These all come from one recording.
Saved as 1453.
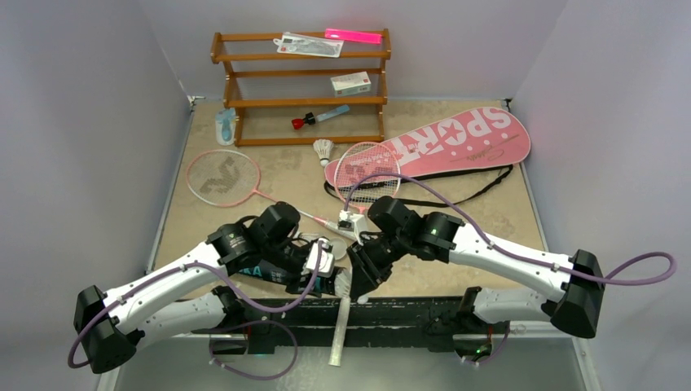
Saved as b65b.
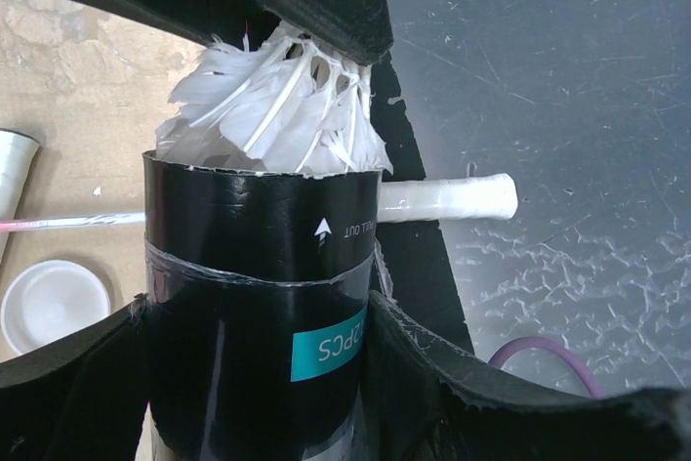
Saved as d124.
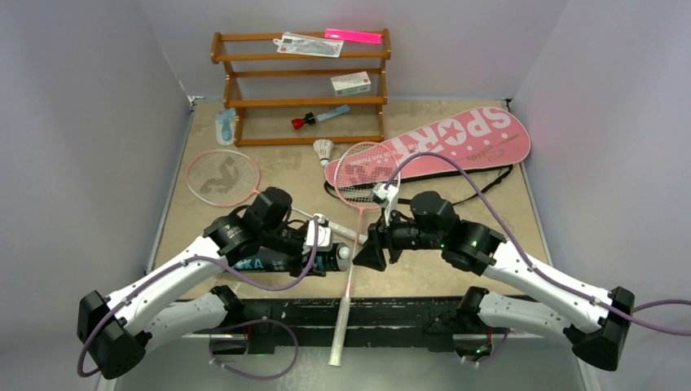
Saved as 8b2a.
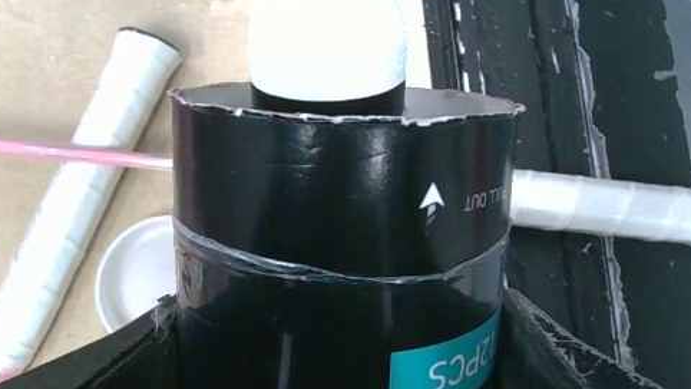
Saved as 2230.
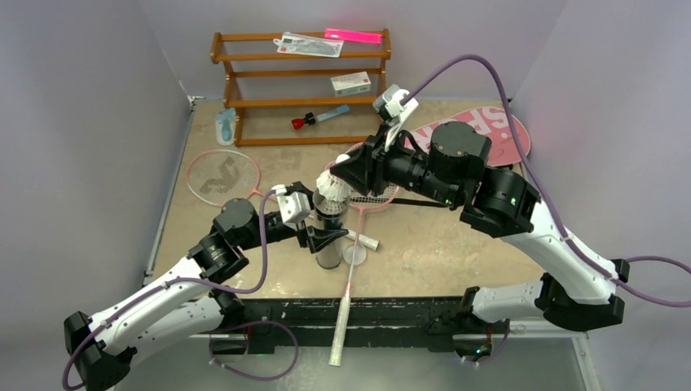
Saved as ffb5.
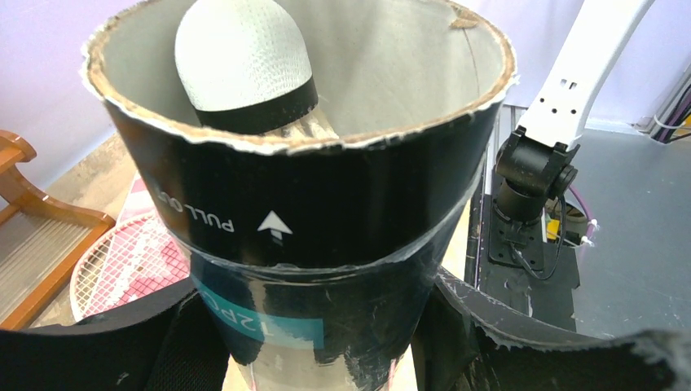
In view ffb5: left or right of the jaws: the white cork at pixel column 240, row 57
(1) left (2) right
(1) left
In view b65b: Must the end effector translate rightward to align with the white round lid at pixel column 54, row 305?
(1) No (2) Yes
(1) No
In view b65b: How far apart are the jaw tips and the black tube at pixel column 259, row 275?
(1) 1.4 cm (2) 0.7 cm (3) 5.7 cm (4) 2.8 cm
(3) 5.7 cm
